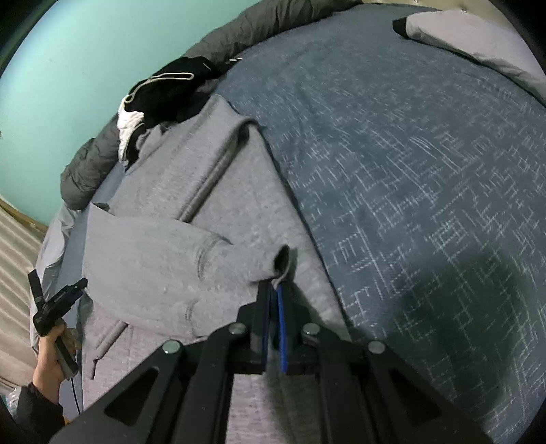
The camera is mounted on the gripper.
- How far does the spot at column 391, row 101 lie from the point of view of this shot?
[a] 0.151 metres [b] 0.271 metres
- a
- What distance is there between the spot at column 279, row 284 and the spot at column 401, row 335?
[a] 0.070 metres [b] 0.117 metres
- a
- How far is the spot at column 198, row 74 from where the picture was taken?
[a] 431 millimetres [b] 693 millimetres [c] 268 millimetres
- a
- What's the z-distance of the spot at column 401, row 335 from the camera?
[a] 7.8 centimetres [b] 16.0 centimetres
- a
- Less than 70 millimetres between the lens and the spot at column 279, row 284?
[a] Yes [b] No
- b
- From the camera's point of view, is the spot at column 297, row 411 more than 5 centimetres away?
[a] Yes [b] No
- a
